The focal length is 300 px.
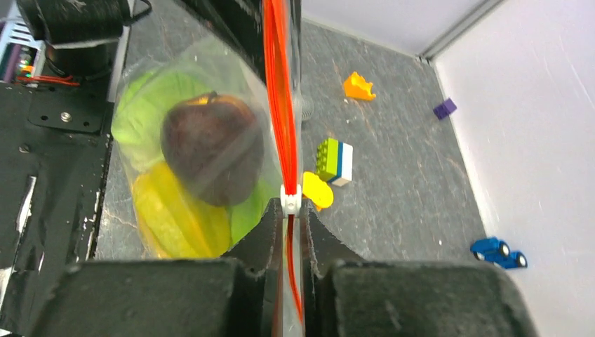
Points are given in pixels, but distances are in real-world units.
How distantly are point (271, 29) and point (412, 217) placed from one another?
516mm

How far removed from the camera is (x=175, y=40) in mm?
473

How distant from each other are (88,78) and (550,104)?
0.79 m

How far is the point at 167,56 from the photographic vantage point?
0.46 metres

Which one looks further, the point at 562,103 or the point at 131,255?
the point at 562,103

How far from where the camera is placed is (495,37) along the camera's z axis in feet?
2.28

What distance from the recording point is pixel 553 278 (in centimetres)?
55.7

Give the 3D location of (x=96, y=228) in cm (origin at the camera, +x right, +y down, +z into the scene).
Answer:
(-22.2, 6.6, 33.4)

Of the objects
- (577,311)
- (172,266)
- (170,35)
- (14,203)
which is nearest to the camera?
(172,266)

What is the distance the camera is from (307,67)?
0.58 m

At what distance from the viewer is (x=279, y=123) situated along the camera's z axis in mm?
128

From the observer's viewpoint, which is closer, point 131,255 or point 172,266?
point 172,266

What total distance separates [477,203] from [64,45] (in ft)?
2.50

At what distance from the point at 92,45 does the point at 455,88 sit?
78.1cm

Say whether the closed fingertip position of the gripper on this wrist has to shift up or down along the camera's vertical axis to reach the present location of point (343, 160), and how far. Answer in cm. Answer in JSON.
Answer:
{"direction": "up", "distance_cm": 3.2}

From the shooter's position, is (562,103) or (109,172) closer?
(109,172)

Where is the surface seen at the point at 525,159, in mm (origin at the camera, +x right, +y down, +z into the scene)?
(470, -22, 617)

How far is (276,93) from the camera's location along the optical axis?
127 mm

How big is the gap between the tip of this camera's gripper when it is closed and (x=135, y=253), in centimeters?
27.5

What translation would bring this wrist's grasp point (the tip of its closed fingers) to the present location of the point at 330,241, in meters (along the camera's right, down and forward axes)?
(0.012, 0.005, -0.058)

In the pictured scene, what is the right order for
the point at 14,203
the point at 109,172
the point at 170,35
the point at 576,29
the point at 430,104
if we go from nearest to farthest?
the point at 14,203 → the point at 109,172 → the point at 170,35 → the point at 576,29 → the point at 430,104

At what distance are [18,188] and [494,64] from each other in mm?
876

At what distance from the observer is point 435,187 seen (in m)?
0.62

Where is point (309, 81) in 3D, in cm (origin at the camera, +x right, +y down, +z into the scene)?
(2.6, -16.5, 57.1)

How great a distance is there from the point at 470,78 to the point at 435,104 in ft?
0.36

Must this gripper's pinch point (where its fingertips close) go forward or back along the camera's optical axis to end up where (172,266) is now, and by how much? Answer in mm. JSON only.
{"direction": "back", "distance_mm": 115}

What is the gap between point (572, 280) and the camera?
534 mm
